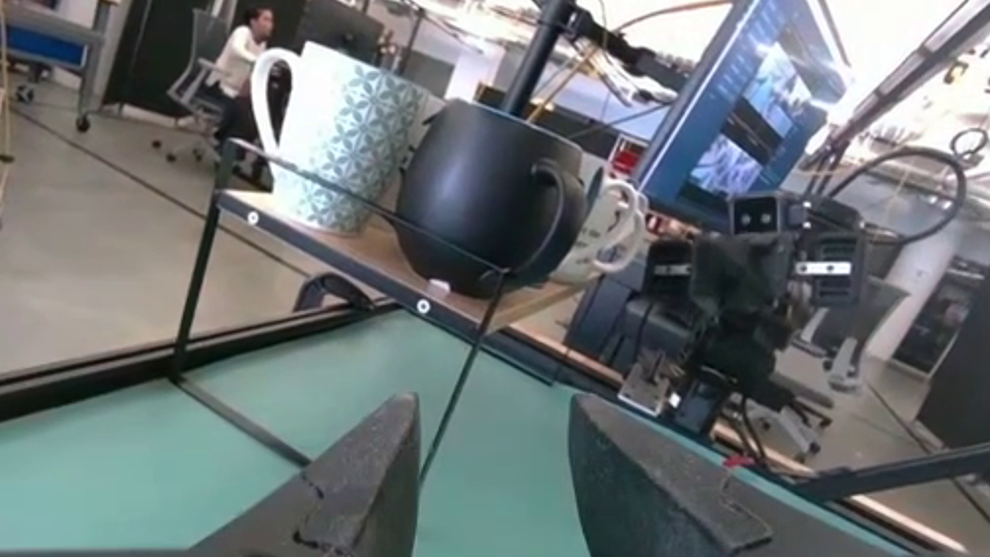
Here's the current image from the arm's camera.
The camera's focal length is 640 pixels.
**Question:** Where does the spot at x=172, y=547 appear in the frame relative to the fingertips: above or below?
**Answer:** below

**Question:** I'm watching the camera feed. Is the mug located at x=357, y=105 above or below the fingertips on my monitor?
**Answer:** above

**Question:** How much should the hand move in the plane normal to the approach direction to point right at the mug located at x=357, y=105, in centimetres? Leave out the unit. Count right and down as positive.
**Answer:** -5.9, -4.1

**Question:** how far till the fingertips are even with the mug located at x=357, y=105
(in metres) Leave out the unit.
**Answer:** 0.297

